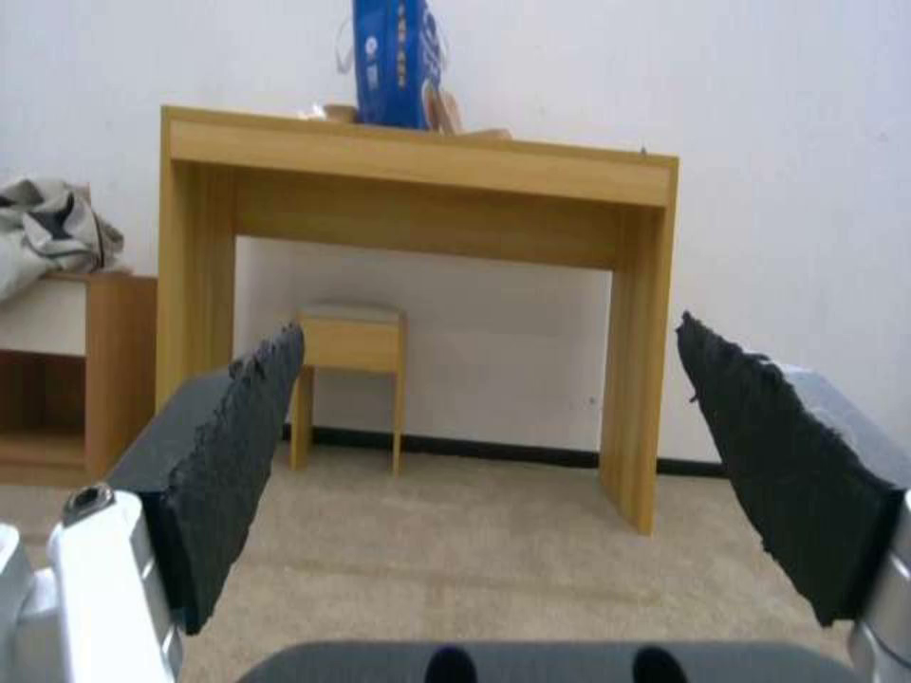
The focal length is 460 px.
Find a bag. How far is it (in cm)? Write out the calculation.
Position in the image: (397, 41)
Edges: (355, 64), (440, 64)
Apparent size = 440 - 355 = 85 px
Real size ≈ 25.6 cm
Distance from the camera = focal length * real size / apparent size = 460 * 25.6 / 85 = 138.5 cm
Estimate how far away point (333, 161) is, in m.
1.268
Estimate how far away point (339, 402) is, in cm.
171.8
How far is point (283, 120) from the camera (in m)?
1.265
